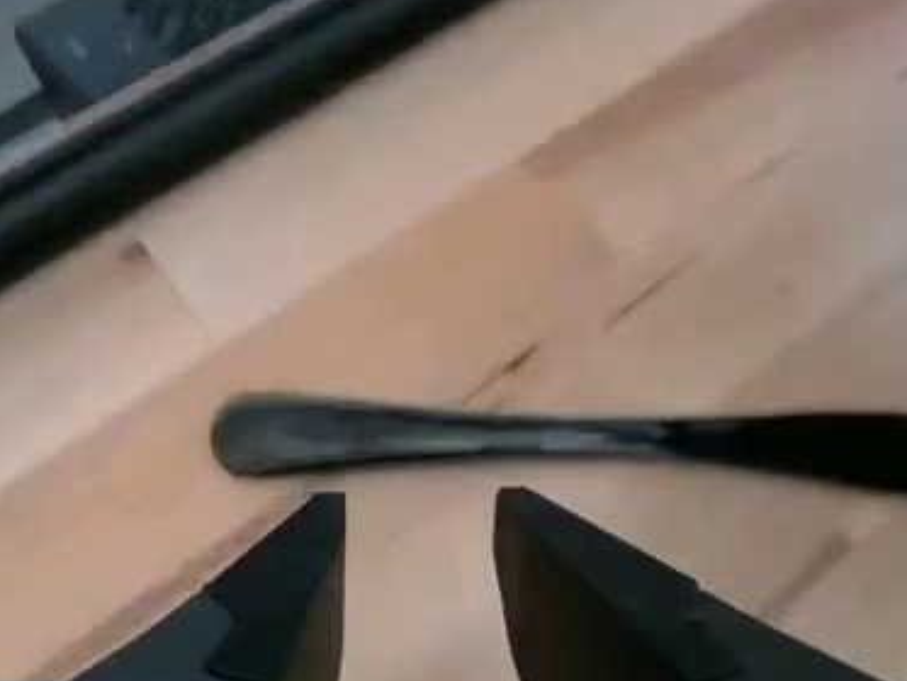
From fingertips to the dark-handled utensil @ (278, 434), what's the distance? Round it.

Around 4 in

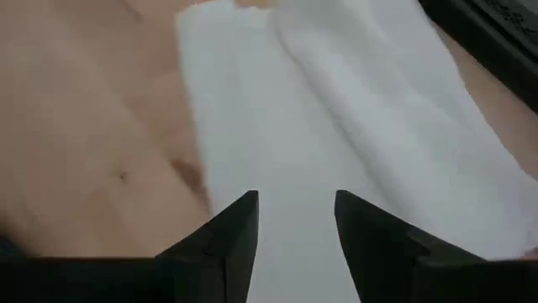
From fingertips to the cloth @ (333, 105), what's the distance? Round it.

Around 4 in

